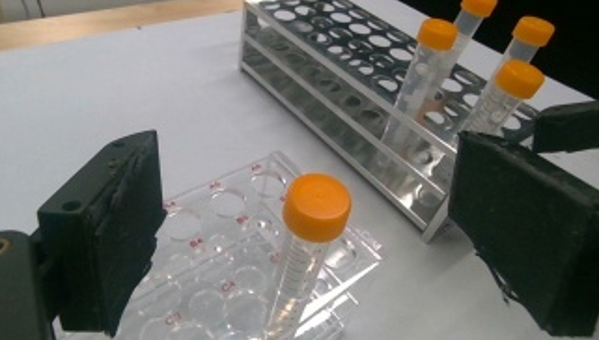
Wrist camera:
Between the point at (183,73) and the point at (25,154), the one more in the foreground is the point at (25,154).
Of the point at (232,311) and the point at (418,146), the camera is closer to the point at (232,311).
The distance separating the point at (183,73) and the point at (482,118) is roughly 27 centimetres.
